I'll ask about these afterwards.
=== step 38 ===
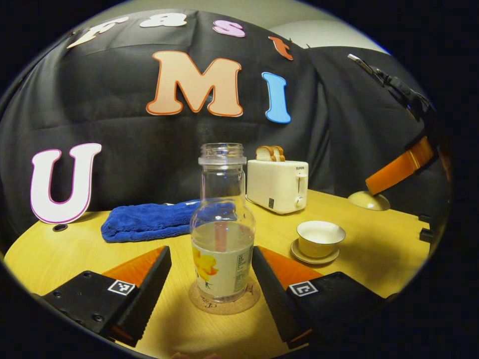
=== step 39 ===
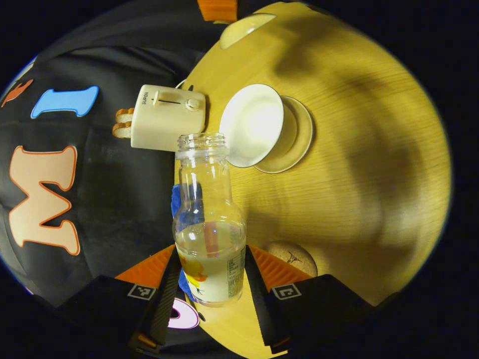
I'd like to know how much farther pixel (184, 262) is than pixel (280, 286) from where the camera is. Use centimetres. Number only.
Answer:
3.1
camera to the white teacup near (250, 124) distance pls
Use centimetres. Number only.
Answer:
14.7
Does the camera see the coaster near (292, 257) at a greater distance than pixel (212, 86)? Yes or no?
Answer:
No
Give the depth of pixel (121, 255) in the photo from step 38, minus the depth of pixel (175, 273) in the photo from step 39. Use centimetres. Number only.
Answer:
10.0
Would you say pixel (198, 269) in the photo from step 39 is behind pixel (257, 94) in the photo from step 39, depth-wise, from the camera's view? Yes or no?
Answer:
No
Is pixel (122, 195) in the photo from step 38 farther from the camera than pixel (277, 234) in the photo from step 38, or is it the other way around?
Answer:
pixel (122, 195) in the photo from step 38
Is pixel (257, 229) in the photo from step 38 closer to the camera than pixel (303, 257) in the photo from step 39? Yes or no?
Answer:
No
